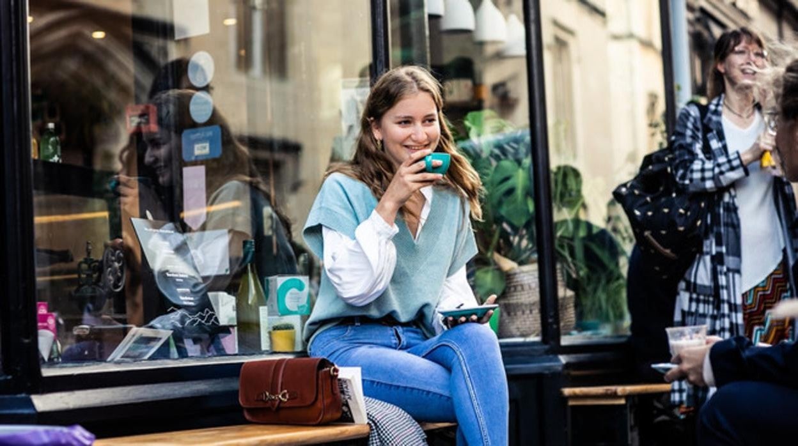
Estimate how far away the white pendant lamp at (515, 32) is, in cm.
611.7
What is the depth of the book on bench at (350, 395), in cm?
358.2
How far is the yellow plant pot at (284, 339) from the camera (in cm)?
478.9
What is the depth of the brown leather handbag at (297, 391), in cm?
361.5
